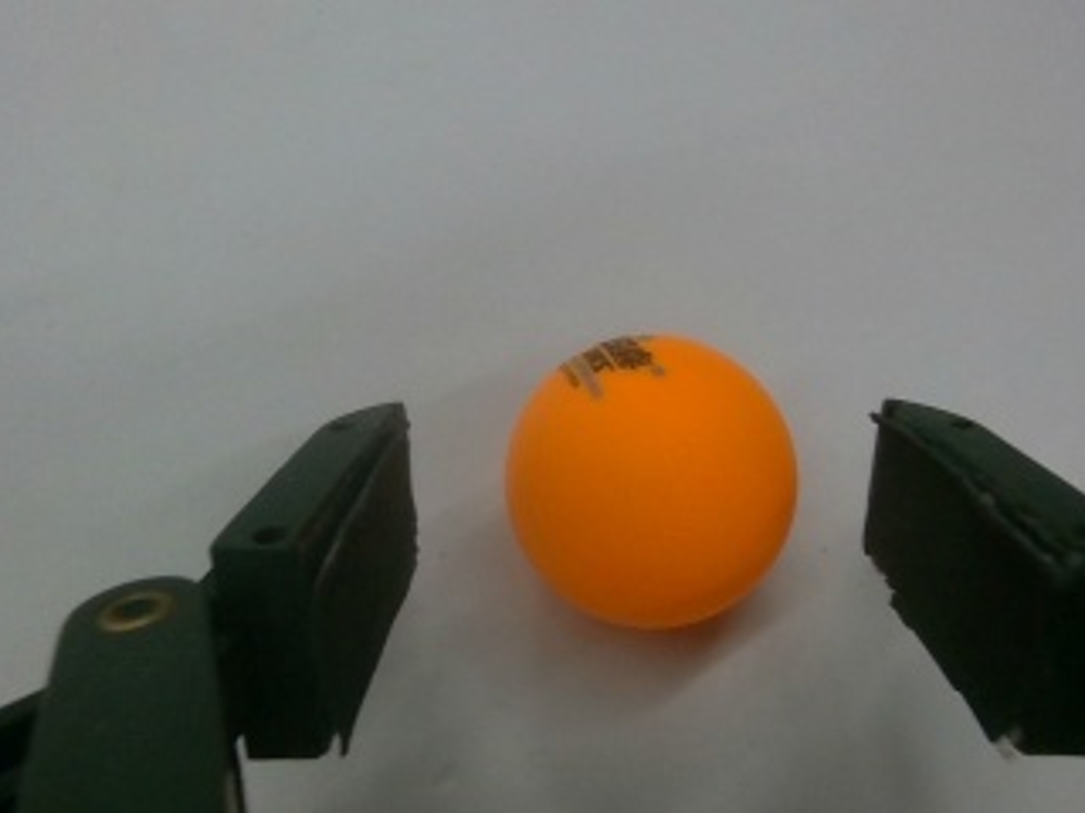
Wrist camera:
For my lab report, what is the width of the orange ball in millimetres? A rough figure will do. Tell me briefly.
About 37 millimeters, judging by the image.
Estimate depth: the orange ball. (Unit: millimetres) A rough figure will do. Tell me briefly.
88 millimeters from the camera.
